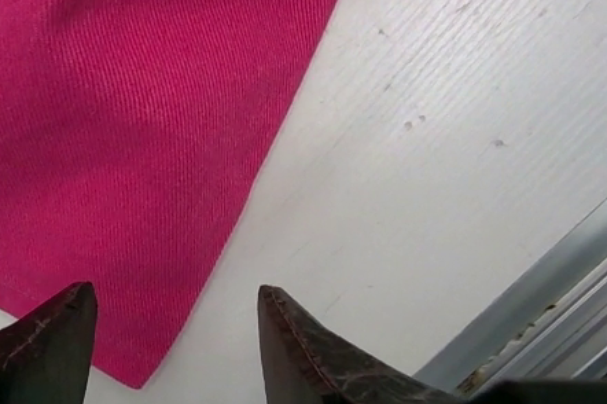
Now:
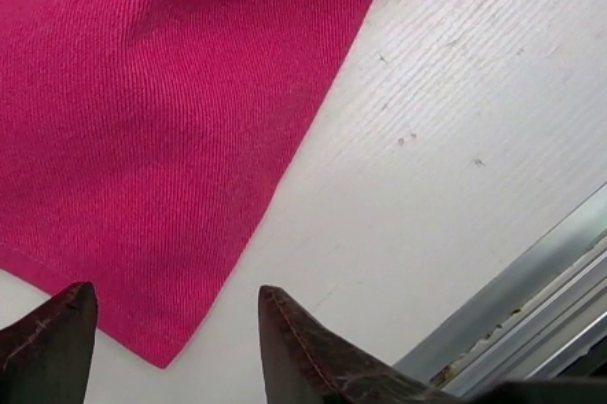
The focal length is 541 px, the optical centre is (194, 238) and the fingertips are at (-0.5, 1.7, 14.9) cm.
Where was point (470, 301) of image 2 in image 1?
[499, 299]
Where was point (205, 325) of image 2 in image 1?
[181, 341]
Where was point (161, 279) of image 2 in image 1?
[127, 293]
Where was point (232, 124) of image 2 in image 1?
[191, 116]
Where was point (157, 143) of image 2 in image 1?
[105, 142]
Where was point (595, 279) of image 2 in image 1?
out of view
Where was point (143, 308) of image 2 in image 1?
[110, 325]
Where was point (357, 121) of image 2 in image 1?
[357, 105]
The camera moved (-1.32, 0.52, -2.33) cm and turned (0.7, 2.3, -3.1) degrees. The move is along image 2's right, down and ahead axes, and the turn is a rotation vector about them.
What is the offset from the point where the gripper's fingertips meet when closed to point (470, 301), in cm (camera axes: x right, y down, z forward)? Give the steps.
In image 1: (499, 299)
Lens distortion: small
With the camera's turn undone = (499, 299) rotated by (-0.7, -2.3, 3.1) degrees = (468, 320)
Shift in y = 320 − 301 = 19 px
Pixels from centre = 320 − 238 = 82 px
Depth = (focal length × move down − pixels from centre × move ahead) ÷ shift = (541 × 0.52 − 82 × (-2.33)) ÷ 19 = (281.32 − (-191.06)) ÷ 19 = 472.38 ÷ 19 = 24.9 cm
Right of the camera = (x − centre x) × depth ÷ focal length = (470 − 194) × 24.9 ÷ 541 = 12.7 cm
Down from the camera = (y − centre y) × depth ÷ focal length = (301 − 238) × 24.9 ÷ 541 = 2.9 cm
From the fingertips = (right, down, depth) − fingertips = (12.7, 2.9, 24.9) − (-0.5, 1.7, 14.9) = (13.2, 1.2, 10.0) cm
Is that point where the fingertips would close? no
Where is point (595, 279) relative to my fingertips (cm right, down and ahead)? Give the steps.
In image 1: out of view, so can't triangulate
Estimated depth ≈ 24.2 cm
Right of the camera ≈ 18.2 cm
Down from the camera ≈ 1.8 cm
From the fingertips = (right, down, depth) − fingertips = (18.2, 1.8, 24.2) − (-0.5, 1.7, 14.9) = (18.7, 0.1, 9.3) cm
Is that point where the fingertips would close? no
